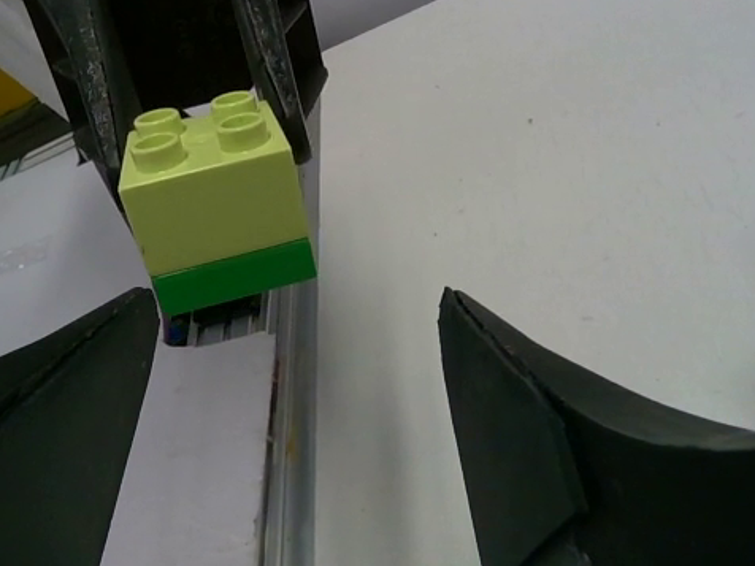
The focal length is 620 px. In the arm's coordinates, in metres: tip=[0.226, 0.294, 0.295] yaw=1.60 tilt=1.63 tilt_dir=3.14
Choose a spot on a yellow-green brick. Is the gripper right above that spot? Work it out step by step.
Yellow-green brick: pixel (208, 184)
Spot straight below the gripper: (297, 302)
Gap right in the picture ≈ 0.007 m, ignoring height (the point only appears left of the landing spot because of the viewpoint)
Gap up in the picture ≈ -0.007 m, ignoring height (the point only appears above the landing spot because of the viewpoint)
Picture right, in the arm's axes = (cos(yaw), sin(yaw)) = (cos(1.60), sin(1.60)) = (-0.029, 1.000)
Picture up, in the arm's axes = (-sin(yaw), cos(yaw)) = (-1.000, -0.029)
Move = gap right * picture right + gap up * picture up = 0.007 * (-0.029, 1.000) + (-0.007) * (-1.000, -0.029) = (0.007, 0.007) m
Goal = tip + move = (0.226, 0.294) + (0.007, 0.007) = (0.233, 0.301) m
Distance to move = sqrt(0.007^2 + 0.007^2) = 0.010 m
Lined up (within 0.02 m)? 0.010 < 0.02, so yes
